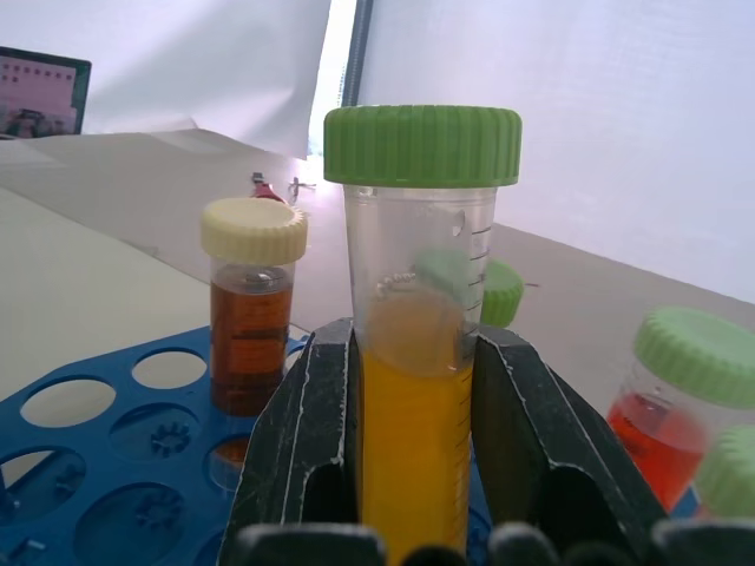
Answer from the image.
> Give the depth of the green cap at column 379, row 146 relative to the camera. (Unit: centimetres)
The z-distance from the camera to the green cap at column 379, row 146 is 7.1 cm.
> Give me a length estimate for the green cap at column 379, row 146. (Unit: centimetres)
Physically, the green cap at column 379, row 146 is about 3.2 cm in length.
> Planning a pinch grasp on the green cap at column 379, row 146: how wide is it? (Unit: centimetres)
Side to side, the width of the green cap at column 379, row 146 is about 1.2 cm.
